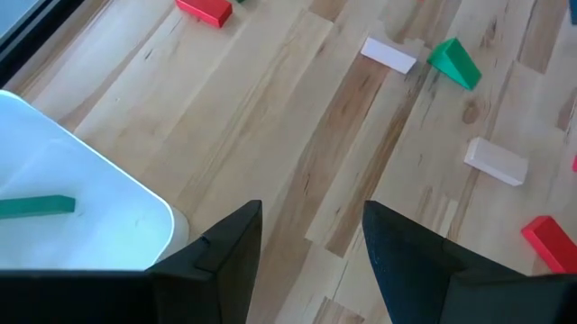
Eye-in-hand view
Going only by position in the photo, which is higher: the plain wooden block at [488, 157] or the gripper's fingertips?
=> the plain wooden block at [488, 157]
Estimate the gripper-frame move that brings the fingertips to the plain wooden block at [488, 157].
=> right 20.6 cm, down 4.5 cm, forward 20.5 cm
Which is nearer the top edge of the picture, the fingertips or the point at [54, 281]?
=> the fingertips
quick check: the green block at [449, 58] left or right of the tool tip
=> right
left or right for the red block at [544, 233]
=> right
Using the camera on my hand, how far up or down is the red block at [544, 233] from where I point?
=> down 11.3 cm
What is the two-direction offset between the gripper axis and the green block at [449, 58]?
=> right 17.5 cm, up 5.6 cm
